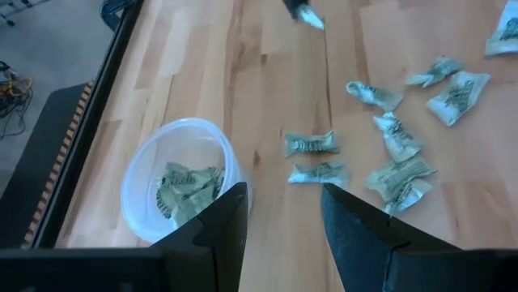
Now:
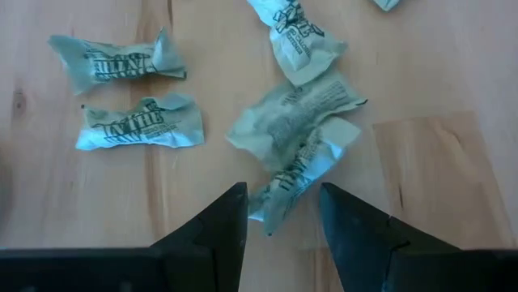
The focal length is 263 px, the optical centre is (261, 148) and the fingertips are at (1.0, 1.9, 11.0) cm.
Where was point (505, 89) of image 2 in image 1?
out of view
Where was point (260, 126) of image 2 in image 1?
[380, 180]
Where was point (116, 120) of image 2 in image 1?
[309, 170]
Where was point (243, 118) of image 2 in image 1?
[371, 175]
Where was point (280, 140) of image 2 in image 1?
[390, 187]
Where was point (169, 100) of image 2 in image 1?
[333, 163]
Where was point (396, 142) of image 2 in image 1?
[454, 193]
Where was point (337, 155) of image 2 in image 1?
[420, 196]
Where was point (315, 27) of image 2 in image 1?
[408, 135]
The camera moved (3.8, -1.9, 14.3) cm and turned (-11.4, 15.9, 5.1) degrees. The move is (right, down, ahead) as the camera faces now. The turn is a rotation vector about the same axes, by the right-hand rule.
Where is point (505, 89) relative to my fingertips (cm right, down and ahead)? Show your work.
In image 1: out of view, so can't triangulate
Estimated depth ≈ 11.2 cm
Right of the camera = (x - centre x) · depth / focal length = (505 - 261) · 11.2 / 263 = 10.4 cm
Down from the camera = (y - centre y) · depth / focal length = (89 - 148) · 11.2 / 263 = -2.5 cm
Offset = (right, down, depth) - fingertips = (10.4, -2.5, 11.2) - (1.0, 1.9, 11.0) = (9.4, -4.4, 0.2) cm
Would closing now pinch that exact spot? no
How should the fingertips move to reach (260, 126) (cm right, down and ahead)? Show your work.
In image 1: (380, 180)
Lens distortion: small
With the camera's turn undone = (380, 180) rotated by (11.4, -15.9, -5.1) degrees = (300, 120)
Disparity in x = 300 - 260 = 40 px
Pixels from centre = 300 - 261 = 39 px
Depth = (focal length · move right - pixels from centre · move ahead) / disparity = (263 · 3.8 - 39 · 14.3) / 40 = (999.4 - 557.7) / 40 = 441.7 / 40 = 11.0 cm
Right of the camera = (x - centre x) · depth / focal length = (260 - 261) · 11.0 / 263 = 0.0 cm
Down from the camera = (y - centre y) · depth / focal length = (126 - 148) · 11.0 / 263 = -0.9 cm
Offset = (right, down, depth) - fingertips = (0.0, -0.9, 11.0) - (1.0, 1.9, 11.0) = (-1.0, -2.8, 0.0) cm
Would closing now pinch that exact spot? no
